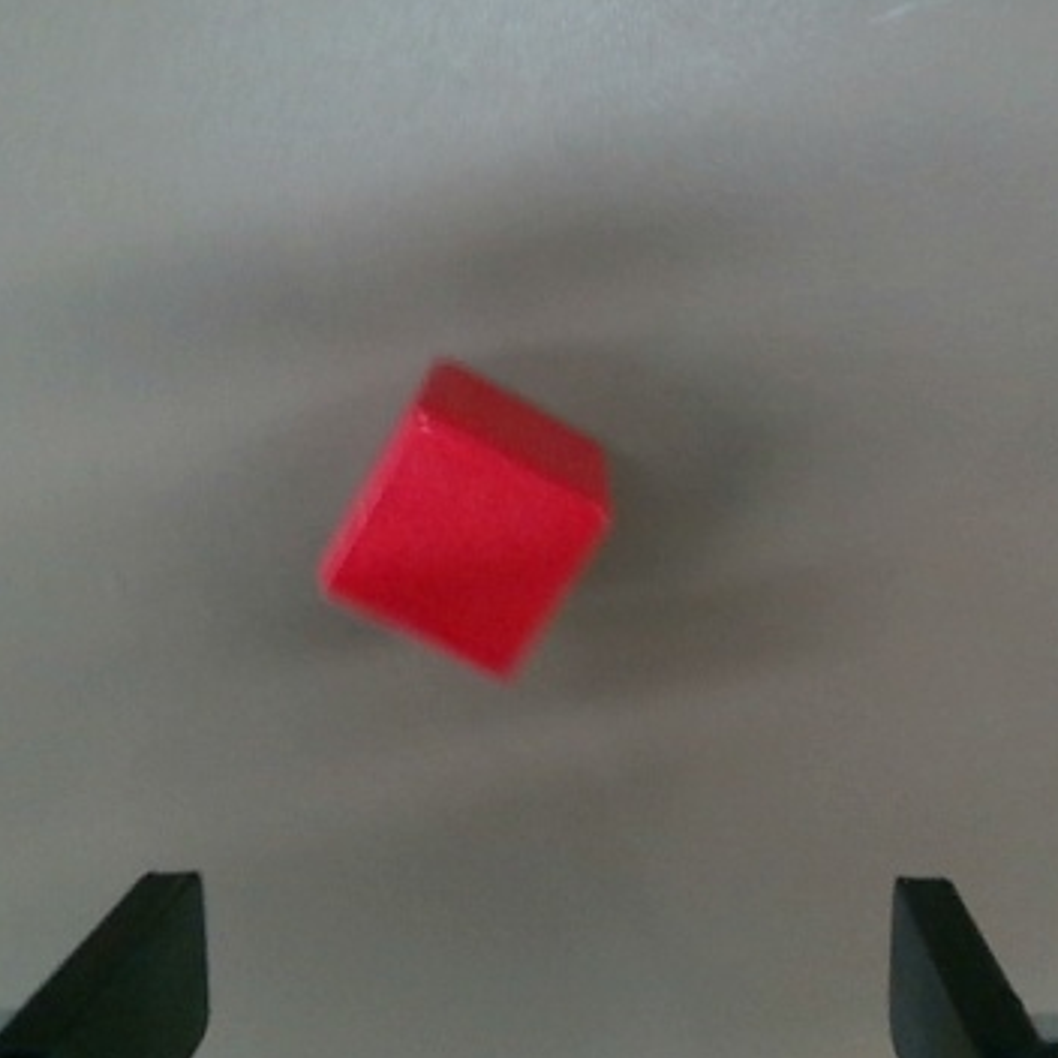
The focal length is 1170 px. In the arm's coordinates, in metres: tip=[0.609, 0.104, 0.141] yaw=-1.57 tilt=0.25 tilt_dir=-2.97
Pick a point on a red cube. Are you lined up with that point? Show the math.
Red cube: at (467, 539)
Spot straight below the gripper: (557, 599)
Error right in the image ~ -0.019 m
Error up in the image ~ 0.015 m
Image right, in the arm's axes = (cos(yaw), sin(yaw)) = (cos(-1.57), sin(-1.57)) = (0.001, -1.000)
Image up, in the arm's axes = (-sin(yaw), cos(yaw)) = (1.000, 0.001)
Move = error right * image right + error up * image up = -0.019 * (0.001, -1.000) + 0.015 * (1.000, 0.001) = (0.015, 0.019) m
Goal = tip + move = (0.609, 0.104) + (0.015, 0.019) = (0.624, 0.123) m
Distance to move = sqrt(0.015**2 + 0.019**2) = 0.024 m
Lined up (within 0.02 m)? 0.024 >= 0.02, so no
